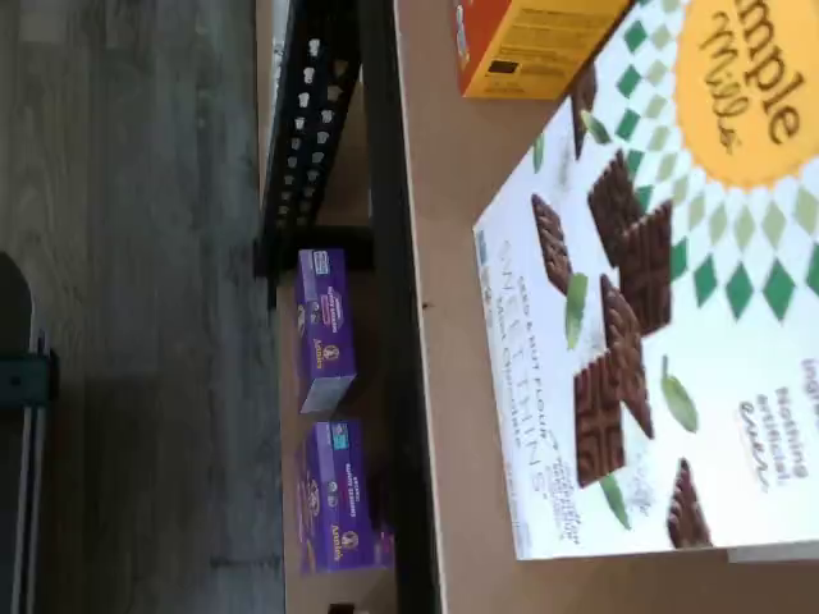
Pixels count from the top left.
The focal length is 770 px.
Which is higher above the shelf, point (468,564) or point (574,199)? point (574,199)
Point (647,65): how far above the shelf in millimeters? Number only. 145
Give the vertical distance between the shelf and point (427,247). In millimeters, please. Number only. 0
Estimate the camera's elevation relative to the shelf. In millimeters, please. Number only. 297
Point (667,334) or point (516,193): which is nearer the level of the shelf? point (516,193)
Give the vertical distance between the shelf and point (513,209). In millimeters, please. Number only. 49
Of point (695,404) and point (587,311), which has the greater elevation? point (695,404)
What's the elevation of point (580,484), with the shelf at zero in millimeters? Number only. 69
